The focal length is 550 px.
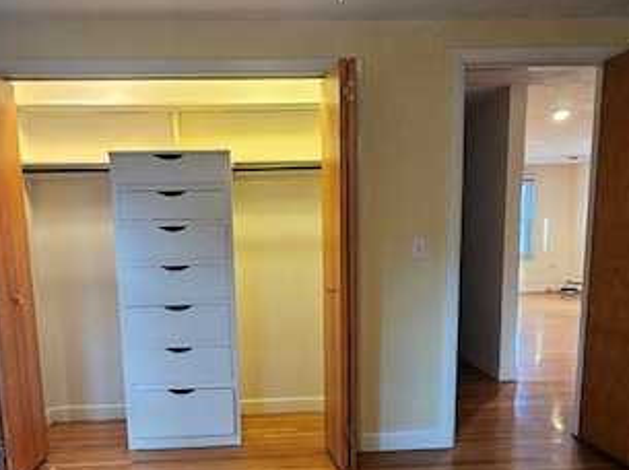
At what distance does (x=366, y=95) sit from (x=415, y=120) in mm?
283

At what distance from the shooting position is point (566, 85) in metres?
4.69

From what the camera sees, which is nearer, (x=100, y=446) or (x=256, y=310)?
(x=100, y=446)

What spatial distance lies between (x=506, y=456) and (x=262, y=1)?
2554 millimetres

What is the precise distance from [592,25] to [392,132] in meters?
1.13

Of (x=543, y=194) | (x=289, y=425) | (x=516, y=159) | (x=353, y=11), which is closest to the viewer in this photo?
(x=353, y=11)

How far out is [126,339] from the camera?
2919mm

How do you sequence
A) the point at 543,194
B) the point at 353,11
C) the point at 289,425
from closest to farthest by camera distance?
the point at 353,11
the point at 289,425
the point at 543,194

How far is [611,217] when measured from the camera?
2.89 meters

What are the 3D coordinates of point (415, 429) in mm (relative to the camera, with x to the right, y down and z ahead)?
(557, 1098, 2970)

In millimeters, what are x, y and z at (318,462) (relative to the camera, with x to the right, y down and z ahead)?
(18, 1206, 2746)

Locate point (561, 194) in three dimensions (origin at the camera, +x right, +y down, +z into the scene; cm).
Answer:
(428, -60, 1011)

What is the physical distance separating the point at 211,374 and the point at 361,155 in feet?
4.69

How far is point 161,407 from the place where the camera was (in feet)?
9.66

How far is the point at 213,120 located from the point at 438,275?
1.71 metres

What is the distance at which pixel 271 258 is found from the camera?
3.53 metres

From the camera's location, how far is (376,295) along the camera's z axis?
2.94 m

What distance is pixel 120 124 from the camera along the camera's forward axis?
3.47 metres

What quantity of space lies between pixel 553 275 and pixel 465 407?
23.2 feet

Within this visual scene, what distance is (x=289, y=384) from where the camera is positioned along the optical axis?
11.7 feet

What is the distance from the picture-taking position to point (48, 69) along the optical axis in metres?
2.72

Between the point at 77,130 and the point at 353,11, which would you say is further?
the point at 77,130

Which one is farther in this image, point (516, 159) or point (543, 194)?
point (543, 194)
